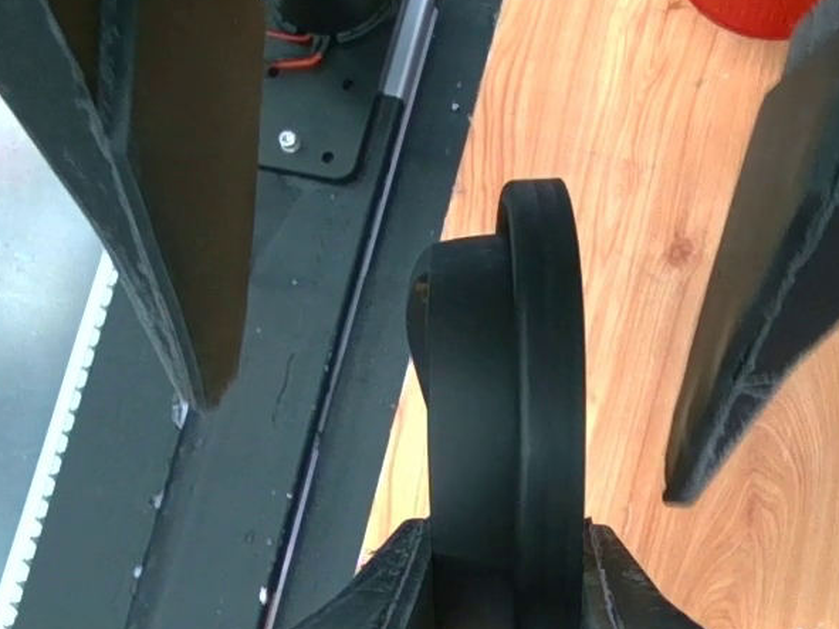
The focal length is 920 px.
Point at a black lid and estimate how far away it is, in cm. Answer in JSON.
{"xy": [518, 359], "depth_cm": 12.4}
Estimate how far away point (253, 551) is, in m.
0.43
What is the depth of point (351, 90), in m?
0.47
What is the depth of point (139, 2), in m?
0.10
